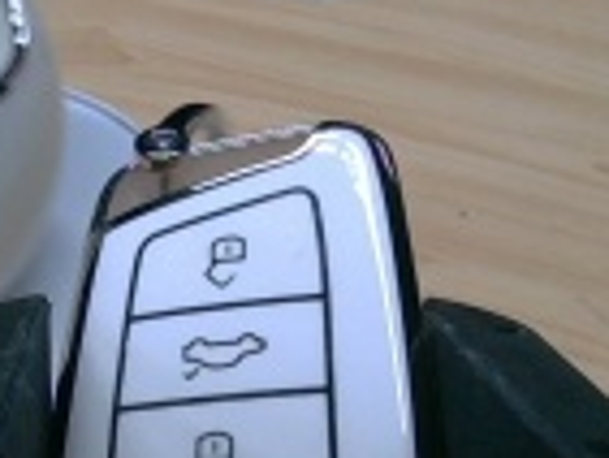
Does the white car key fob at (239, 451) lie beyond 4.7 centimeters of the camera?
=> Yes
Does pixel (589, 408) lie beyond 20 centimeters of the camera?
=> No
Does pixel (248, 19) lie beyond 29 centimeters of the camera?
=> Yes
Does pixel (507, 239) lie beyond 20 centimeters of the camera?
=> Yes
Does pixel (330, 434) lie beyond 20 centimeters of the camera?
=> No
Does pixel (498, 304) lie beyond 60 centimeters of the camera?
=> No
